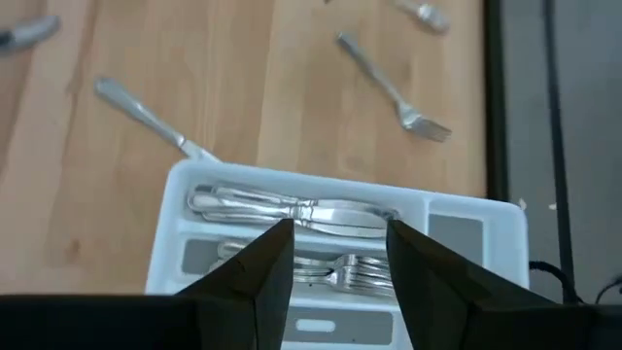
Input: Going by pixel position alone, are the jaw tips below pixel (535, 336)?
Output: No.
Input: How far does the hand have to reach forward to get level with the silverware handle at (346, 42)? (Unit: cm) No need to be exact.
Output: Roughly 34 cm.
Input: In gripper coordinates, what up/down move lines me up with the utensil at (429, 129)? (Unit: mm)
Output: Move 30 mm down.
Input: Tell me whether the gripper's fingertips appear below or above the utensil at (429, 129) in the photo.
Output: The gripper's fingertips appear below the utensil at (429, 129) in the photo.
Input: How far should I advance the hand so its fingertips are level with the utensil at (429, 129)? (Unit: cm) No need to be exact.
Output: That'd be 30 cm.
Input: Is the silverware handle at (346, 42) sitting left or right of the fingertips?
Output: From what I can see, right.
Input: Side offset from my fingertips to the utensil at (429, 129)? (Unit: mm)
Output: 140 mm to the right, approximately.
